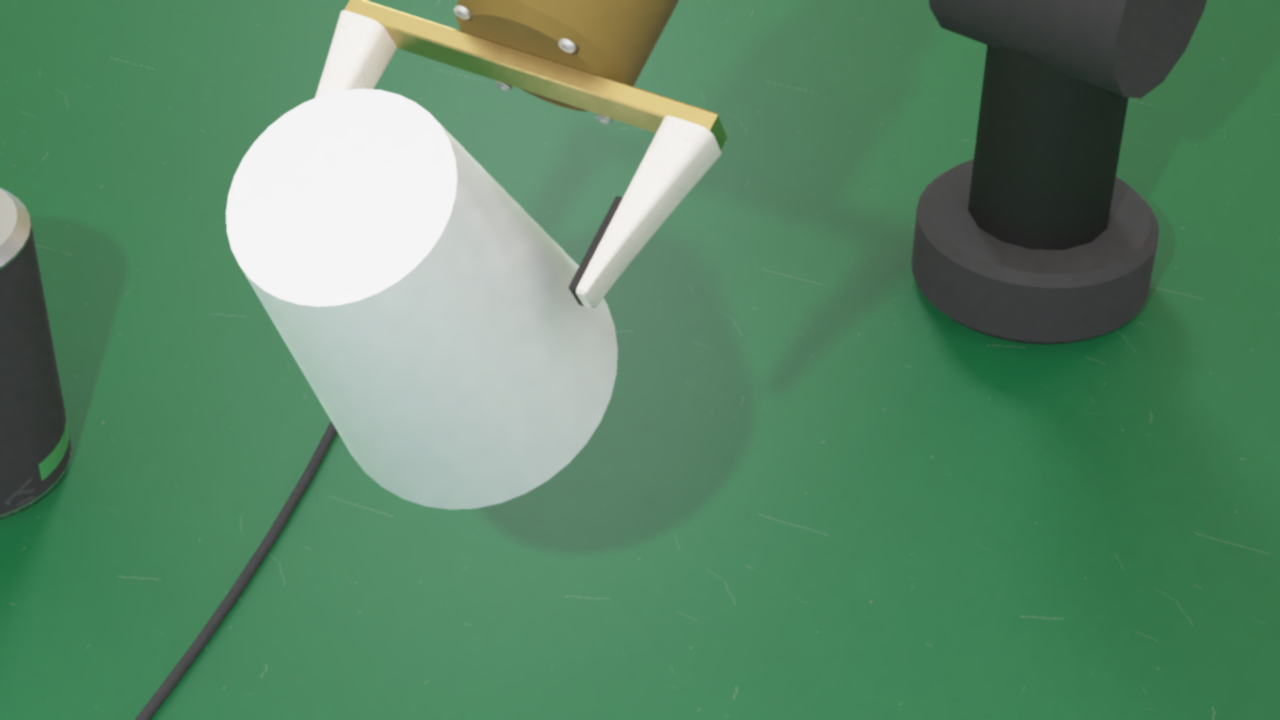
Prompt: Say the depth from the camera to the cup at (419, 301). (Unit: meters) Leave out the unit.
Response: 0.562

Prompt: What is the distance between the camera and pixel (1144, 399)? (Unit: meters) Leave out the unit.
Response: 0.890

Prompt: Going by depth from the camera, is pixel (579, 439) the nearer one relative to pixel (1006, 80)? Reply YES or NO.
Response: YES

